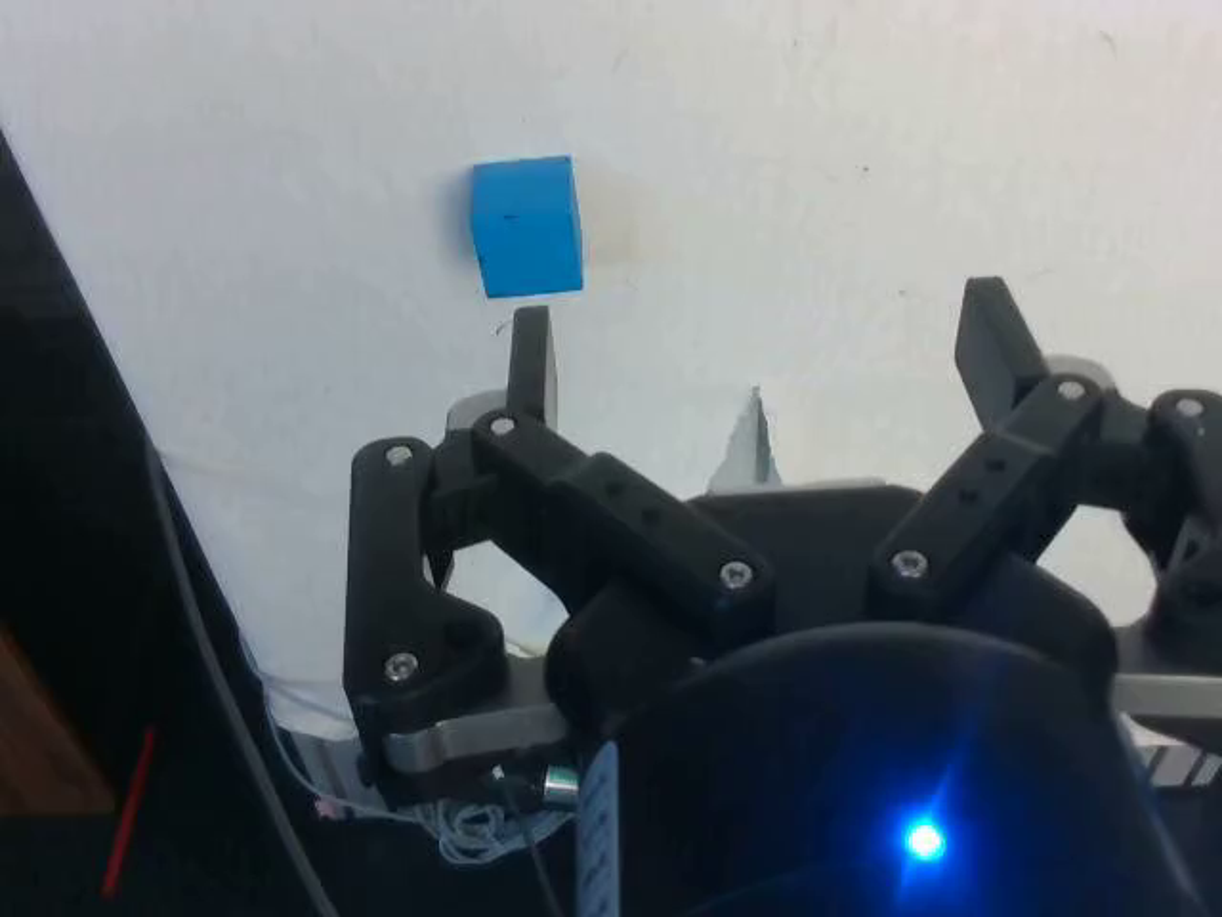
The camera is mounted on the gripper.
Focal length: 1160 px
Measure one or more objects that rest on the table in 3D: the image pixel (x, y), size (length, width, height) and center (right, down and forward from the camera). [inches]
blue cube: [524, 214]; [2.0, 1.9, 2.1]; [-1.6, -4.7, 23.3] in

